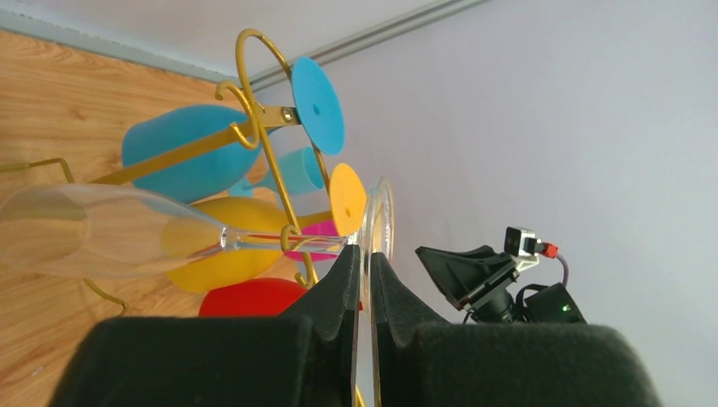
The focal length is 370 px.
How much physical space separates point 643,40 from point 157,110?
2.776 feet

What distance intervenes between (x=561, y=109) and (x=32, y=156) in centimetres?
81.8

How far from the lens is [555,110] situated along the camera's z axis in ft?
2.34

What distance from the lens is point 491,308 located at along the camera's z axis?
1.642 ft

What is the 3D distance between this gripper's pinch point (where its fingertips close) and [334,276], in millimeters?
43

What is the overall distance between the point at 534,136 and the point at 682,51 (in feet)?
0.90

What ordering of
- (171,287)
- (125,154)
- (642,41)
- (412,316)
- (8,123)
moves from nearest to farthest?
(412,316)
(125,154)
(8,123)
(171,287)
(642,41)

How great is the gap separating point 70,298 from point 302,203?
546 mm

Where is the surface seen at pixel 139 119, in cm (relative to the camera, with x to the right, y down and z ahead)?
(-32.9, -12.8, 52.6)

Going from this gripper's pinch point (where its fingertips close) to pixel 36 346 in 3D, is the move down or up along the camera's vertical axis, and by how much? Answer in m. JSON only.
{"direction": "down", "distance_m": 0.116}

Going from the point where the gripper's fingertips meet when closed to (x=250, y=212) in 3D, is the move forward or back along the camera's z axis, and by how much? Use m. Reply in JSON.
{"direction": "forward", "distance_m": 0.150}

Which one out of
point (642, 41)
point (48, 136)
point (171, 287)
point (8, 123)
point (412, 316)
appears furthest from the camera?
point (642, 41)

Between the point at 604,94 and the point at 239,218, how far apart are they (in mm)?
715

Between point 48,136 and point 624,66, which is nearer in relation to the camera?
point 48,136

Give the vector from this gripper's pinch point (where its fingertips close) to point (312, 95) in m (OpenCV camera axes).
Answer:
(-0.038, -0.100, 0.117)

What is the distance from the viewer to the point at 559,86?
70.4 cm

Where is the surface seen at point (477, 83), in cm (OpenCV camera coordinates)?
(23.0, -25.3, 74.5)

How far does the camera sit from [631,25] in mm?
657

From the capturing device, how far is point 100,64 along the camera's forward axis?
487 mm

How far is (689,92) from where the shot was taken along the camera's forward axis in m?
0.65

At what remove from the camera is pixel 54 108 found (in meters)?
0.42

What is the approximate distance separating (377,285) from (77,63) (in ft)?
1.80

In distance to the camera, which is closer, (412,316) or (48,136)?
(412,316)

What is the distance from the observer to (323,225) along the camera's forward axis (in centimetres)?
28.4

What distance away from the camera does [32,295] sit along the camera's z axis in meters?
0.36

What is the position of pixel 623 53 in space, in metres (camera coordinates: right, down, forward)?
(0.477, -0.283, 0.667)
